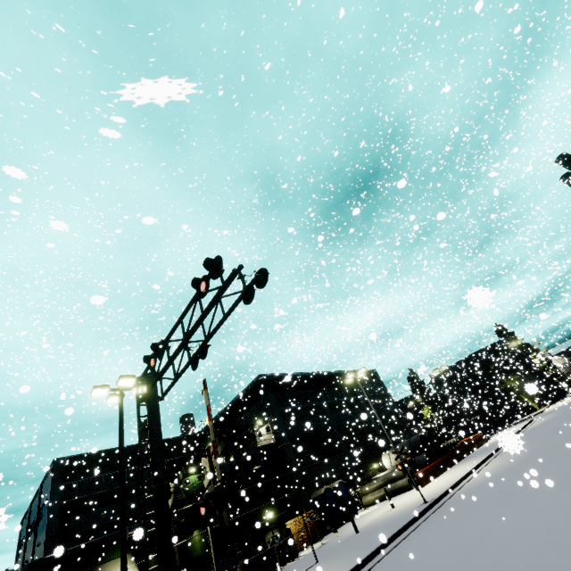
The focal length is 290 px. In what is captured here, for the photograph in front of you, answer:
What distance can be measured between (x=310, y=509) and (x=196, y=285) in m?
26.4

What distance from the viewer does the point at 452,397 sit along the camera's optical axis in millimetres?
56188

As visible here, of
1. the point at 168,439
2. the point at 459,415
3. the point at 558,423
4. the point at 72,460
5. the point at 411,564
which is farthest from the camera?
the point at 459,415

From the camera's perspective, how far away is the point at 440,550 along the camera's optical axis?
29.8ft

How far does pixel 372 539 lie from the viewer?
44.0 feet

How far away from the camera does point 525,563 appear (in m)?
6.09

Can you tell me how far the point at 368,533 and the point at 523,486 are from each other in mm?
8101

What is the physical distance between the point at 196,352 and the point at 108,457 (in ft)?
107

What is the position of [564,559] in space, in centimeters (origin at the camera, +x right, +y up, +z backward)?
(545, -536, -558)

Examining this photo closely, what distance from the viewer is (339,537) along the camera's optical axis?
761 inches

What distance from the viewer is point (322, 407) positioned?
35.0m

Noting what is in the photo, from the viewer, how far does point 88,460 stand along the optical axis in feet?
103

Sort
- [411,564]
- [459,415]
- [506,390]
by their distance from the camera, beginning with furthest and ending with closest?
[459,415] → [506,390] → [411,564]

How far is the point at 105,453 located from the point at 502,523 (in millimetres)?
37967

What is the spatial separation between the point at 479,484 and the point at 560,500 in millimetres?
8732

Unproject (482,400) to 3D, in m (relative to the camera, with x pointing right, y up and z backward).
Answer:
(35.62, -20.76, -51.69)

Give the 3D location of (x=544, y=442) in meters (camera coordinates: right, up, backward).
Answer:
(16.81, -10.21, -18.52)

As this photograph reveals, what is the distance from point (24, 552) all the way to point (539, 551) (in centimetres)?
5339

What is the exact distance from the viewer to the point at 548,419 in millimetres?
30438

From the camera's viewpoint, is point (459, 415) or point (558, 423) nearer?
point (558, 423)

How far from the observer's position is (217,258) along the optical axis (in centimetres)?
802

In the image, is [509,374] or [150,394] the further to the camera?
[509,374]
